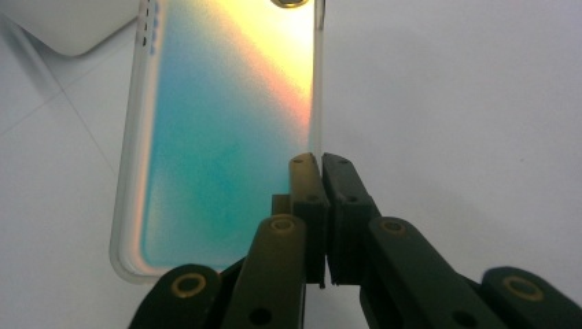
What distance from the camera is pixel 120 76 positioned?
0.231 meters

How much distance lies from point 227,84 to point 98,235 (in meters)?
0.138

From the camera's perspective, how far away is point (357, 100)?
19.2cm

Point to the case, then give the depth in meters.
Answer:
(227, 137), 0.118 meters

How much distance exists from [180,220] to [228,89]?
0.055 metres

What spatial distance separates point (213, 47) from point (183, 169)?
0.053 m

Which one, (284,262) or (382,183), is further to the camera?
(382,183)

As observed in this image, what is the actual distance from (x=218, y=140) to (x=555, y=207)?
171mm

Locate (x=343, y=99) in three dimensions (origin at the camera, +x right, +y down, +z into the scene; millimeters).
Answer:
(35, -42, 194)

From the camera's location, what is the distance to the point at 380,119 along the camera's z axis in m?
0.185

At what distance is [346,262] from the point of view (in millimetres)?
75

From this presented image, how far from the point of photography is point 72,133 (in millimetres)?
218

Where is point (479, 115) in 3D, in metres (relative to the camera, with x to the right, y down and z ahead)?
(0.113, -0.029, 0.176)

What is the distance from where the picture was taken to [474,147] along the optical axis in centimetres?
17.0

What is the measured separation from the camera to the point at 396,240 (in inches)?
2.63

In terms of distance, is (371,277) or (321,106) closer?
(371,277)

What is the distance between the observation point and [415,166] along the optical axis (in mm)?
172

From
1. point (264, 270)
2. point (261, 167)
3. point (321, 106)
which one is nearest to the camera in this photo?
point (264, 270)
